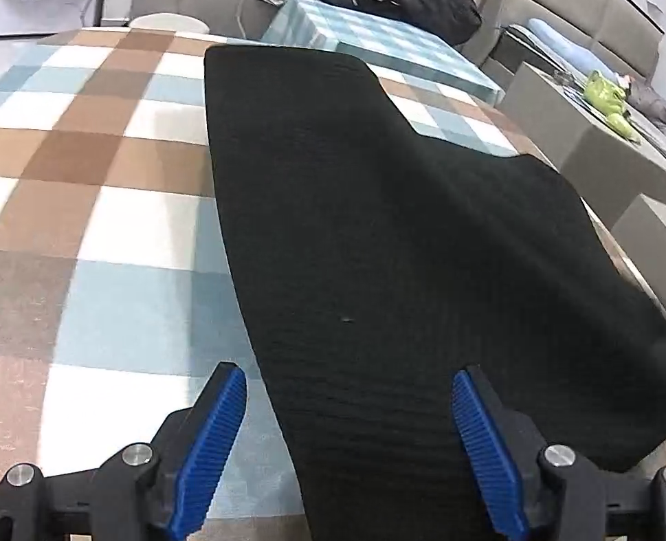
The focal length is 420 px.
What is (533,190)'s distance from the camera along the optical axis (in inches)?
16.58

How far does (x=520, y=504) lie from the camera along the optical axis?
2.57 inches

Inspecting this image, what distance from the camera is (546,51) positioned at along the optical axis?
7.327ft

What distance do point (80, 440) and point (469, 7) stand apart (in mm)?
2080

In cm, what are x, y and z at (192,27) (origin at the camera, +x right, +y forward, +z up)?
(-51.7, 129.2, 87.3)

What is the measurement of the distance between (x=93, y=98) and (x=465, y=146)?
1.419ft

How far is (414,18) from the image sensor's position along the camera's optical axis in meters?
1.568

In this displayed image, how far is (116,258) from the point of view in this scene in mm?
223

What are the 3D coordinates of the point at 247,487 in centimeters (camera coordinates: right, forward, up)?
(-3.7, 16.4, -9.4)

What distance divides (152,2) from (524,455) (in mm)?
1834

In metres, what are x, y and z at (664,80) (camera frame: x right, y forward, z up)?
(3.379, 3.000, 1.928)

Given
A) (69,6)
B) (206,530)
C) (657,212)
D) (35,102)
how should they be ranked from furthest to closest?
(69,6) > (657,212) > (35,102) > (206,530)

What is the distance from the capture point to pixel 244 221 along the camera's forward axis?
0.755 ft

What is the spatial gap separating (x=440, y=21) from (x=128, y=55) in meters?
1.615

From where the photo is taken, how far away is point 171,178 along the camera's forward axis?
0.935 feet

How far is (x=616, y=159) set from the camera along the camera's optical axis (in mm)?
828

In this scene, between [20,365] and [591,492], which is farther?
[20,365]

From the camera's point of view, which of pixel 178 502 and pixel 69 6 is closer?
pixel 178 502

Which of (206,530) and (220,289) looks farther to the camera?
(220,289)

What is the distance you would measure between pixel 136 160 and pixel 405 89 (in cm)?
43.8

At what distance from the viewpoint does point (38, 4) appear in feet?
4.180

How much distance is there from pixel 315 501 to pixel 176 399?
0.268ft

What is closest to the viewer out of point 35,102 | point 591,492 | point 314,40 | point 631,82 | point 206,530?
point 591,492
